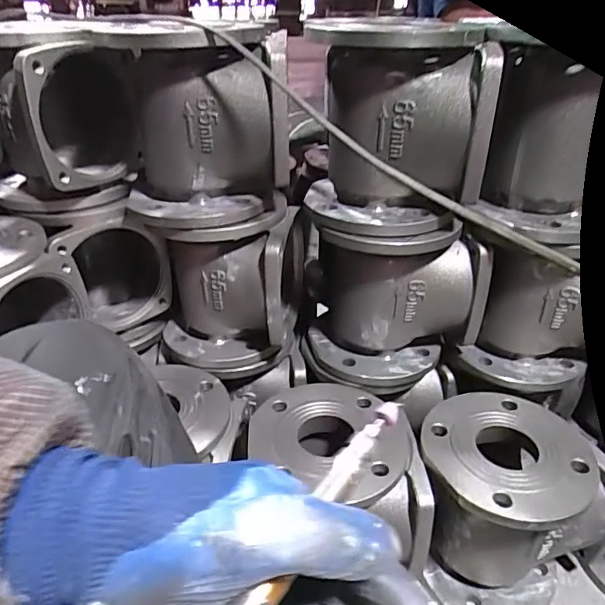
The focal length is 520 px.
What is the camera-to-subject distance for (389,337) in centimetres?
64.6

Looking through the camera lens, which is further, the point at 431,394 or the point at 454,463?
the point at 431,394

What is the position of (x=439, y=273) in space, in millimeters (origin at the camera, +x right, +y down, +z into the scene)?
(160, -34, 603)

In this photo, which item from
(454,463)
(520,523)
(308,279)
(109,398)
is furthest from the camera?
(308,279)

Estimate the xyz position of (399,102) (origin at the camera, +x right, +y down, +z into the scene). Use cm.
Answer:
(9.1, -18.9, 48.9)

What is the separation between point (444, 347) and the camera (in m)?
0.71

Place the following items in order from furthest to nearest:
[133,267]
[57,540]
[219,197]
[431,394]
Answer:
1. [133,267]
2. [431,394]
3. [219,197]
4. [57,540]

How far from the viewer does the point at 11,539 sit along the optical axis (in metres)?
0.19

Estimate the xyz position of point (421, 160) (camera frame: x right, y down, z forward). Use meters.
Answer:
(0.121, -0.144, 0.525)

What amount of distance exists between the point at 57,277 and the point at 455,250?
445 millimetres

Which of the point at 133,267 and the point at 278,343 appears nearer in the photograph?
the point at 278,343

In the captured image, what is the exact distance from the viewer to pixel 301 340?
73.2 cm

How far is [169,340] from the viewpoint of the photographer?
726 mm

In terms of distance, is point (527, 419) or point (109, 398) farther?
point (527, 419)

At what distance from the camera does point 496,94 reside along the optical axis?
462 millimetres

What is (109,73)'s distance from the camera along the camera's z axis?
0.62 metres

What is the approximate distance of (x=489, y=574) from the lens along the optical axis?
594mm

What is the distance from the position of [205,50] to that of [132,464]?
415 mm

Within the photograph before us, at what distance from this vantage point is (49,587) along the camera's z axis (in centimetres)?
19.3

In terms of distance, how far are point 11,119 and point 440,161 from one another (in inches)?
18.98

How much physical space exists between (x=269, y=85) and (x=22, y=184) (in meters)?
0.37

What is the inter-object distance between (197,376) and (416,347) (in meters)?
0.29

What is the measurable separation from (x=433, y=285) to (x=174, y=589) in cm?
47.2
